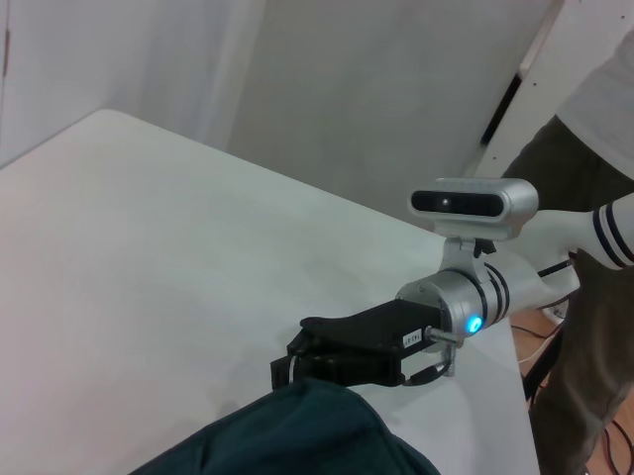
What distance separates the point at (358, 44) from the camera? [meters]
1.52
Depth of the point at (362, 149) from the viewer? [meters]
1.68
Quick sanity check: the point at (433, 458) more than 0.81 meters out from the camera? Write 1 for yes and 0 for no.
0
